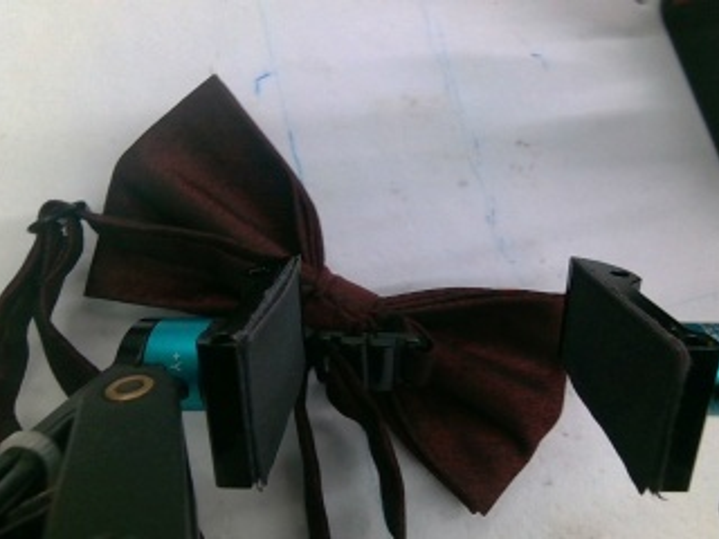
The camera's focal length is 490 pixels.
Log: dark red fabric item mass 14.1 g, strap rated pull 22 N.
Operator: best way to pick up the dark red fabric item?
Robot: Pinch gently at the middle, keep straps clear.
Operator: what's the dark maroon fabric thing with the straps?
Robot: It's a bow tie with a strap and a black plastic clip.
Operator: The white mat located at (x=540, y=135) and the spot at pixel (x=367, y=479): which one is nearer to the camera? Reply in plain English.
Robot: The spot at pixel (x=367, y=479) is nearer the lens.
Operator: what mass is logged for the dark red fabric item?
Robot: The dark red fabric item is logged at 14.1 g.
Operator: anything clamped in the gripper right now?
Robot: No, the jaws are wide open over the dark red fabric item and aren't clamped on anything.
